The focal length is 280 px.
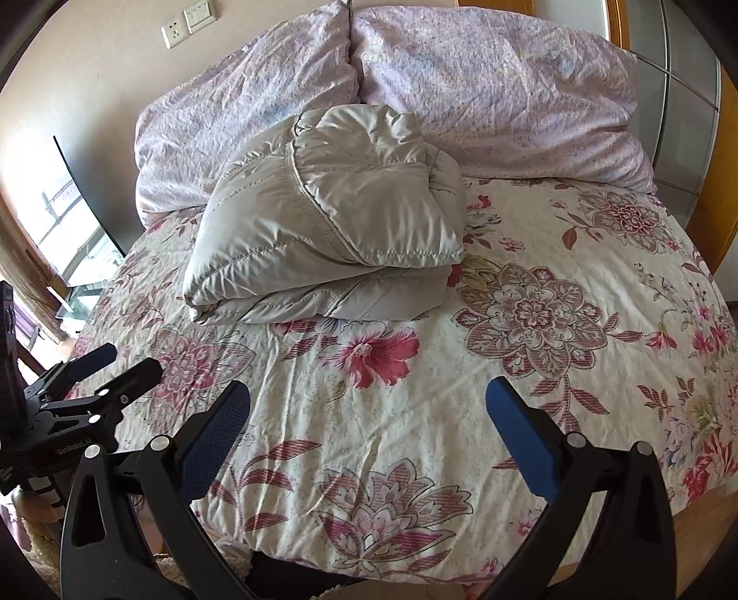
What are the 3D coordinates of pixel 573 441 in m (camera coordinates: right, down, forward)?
(0.061, 0.042, 0.060)

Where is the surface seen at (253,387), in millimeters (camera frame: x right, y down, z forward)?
(-104, 79, 233)

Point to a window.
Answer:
(69,221)

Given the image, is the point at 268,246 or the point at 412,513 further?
the point at 268,246

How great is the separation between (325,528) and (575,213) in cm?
45.2

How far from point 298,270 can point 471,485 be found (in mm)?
200

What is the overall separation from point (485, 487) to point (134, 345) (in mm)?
447

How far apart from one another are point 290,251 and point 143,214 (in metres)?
0.67

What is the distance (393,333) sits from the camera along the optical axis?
244 millimetres

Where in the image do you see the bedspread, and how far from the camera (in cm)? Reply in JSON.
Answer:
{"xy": [577, 369], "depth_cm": 18.5}

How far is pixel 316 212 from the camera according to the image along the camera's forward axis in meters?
0.20

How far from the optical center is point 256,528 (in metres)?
0.15

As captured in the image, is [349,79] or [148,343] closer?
[148,343]

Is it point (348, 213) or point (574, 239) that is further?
point (574, 239)

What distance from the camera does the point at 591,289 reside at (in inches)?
8.97

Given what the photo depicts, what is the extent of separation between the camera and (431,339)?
234 mm

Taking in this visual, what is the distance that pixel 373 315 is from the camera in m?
0.25

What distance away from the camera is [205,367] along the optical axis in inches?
10.12

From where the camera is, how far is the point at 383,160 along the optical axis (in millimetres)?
252
